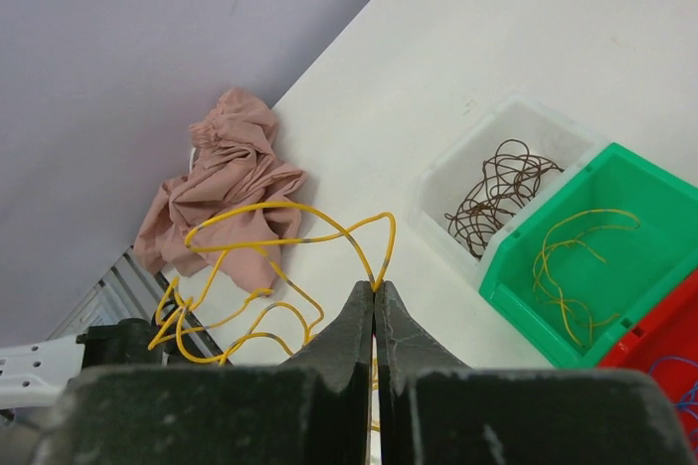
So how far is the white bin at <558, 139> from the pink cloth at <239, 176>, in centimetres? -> 42.3 centimetres
